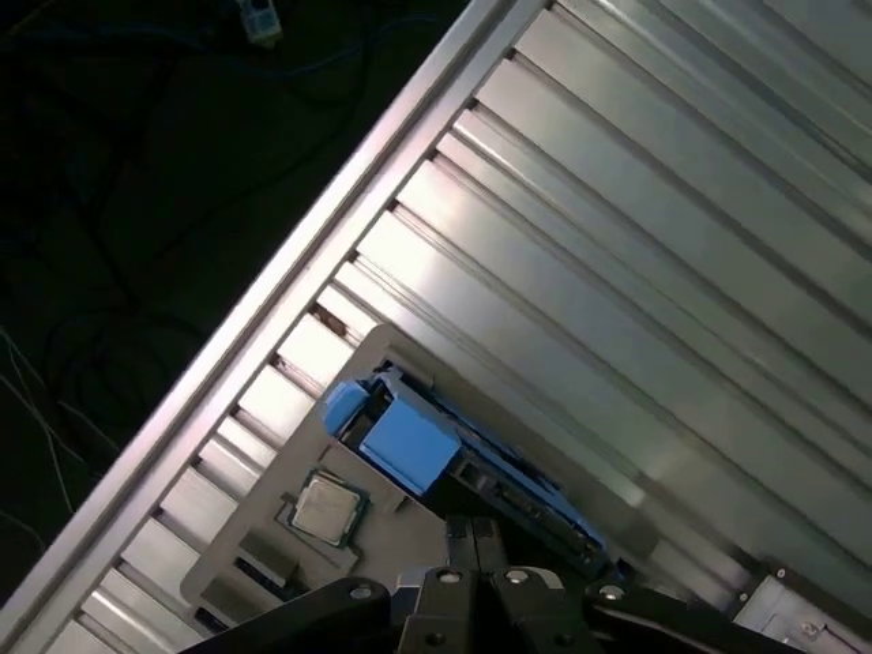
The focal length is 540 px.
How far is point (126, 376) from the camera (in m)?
1.160
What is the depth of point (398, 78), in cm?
117.9
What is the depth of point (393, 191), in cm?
33.3
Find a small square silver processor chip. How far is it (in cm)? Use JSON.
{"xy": [329, 504], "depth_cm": 31.1}
